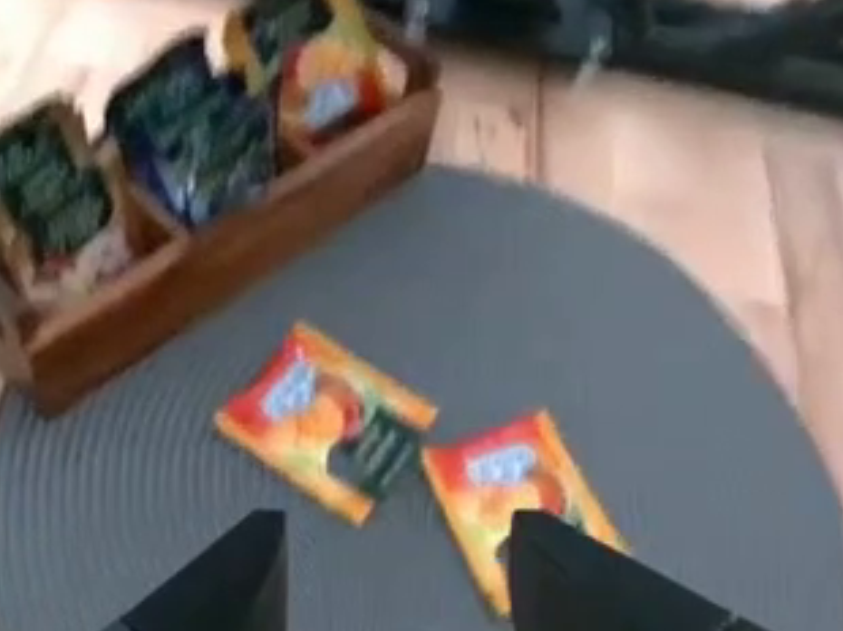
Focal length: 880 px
What's the grasp width for the orange-yellow tea sachet near (324, 417)? Write numbers in words. -> Seven centimetres.
Could you estimate how far the wooden tray is from the camera? Write numbers in words. -> Thirty-four centimetres.
